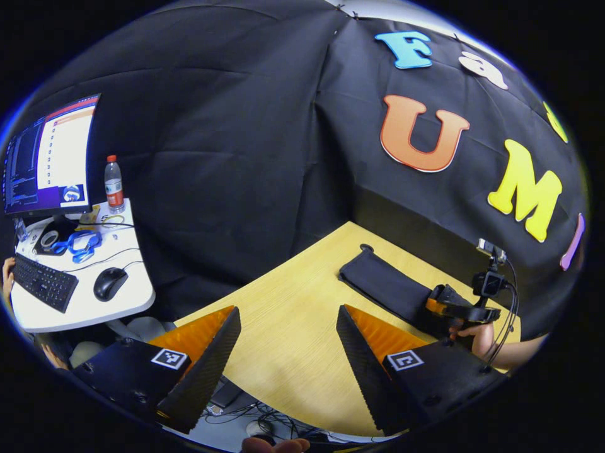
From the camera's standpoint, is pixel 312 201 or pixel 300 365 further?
pixel 312 201

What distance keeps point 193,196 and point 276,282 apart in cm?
43.7

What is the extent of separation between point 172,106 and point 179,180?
0.279 m

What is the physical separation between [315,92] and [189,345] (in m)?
0.882

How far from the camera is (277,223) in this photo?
0.860 m

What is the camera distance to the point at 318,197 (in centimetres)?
86.9

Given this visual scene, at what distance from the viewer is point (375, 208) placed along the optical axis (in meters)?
0.733

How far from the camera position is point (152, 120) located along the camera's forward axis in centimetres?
38.5

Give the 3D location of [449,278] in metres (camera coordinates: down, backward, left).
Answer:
(0.224, -0.610, -0.574)

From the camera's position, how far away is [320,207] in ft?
2.918

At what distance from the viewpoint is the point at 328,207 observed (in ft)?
2.888

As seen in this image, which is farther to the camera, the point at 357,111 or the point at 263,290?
the point at 357,111

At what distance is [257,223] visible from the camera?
810 mm

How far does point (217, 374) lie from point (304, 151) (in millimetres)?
804

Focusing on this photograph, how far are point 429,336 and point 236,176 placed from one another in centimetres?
79.9

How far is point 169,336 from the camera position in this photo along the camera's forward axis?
0.267 feet

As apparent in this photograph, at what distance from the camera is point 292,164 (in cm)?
75.5

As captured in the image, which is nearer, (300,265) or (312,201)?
(300,265)

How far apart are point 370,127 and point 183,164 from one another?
66.1cm

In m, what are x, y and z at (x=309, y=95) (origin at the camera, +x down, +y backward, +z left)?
(-0.577, -0.630, -0.035)

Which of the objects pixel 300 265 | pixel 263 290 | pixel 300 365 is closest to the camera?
pixel 300 365

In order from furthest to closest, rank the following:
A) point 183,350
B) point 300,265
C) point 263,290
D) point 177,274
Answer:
point 177,274 → point 300,265 → point 263,290 → point 183,350

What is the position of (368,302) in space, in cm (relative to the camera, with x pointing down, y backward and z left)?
(20.7, -43.3, -16.1)
